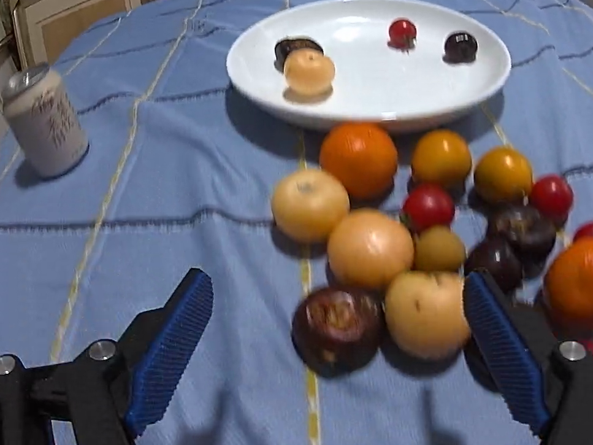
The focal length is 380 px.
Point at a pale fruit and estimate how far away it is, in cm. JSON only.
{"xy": [309, 202], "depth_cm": 19.8}
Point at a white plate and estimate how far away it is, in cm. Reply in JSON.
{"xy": [408, 91], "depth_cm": 31.3}
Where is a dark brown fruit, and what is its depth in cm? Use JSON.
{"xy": [336, 327], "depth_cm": 15.4}
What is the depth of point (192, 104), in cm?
33.1
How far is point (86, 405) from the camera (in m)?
0.051
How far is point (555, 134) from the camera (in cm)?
26.7
